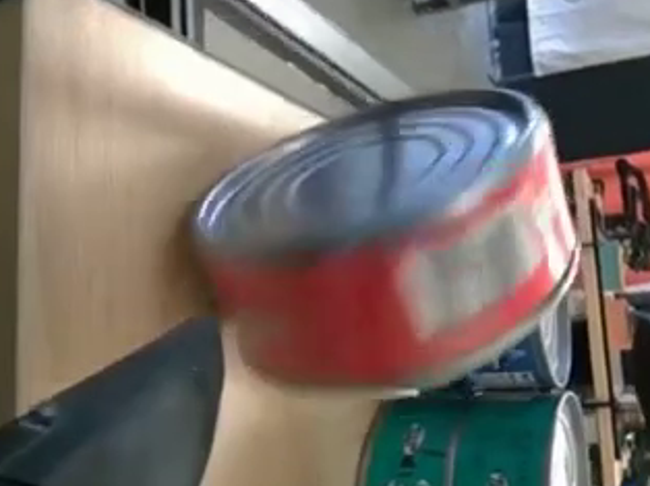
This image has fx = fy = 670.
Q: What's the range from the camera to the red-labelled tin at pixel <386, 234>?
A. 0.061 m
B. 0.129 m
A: B
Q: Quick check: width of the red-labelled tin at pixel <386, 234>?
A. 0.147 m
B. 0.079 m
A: B
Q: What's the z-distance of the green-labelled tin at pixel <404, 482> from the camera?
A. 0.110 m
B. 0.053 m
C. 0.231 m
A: C
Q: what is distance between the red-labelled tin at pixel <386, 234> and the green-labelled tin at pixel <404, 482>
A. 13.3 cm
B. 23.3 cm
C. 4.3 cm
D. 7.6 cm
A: A
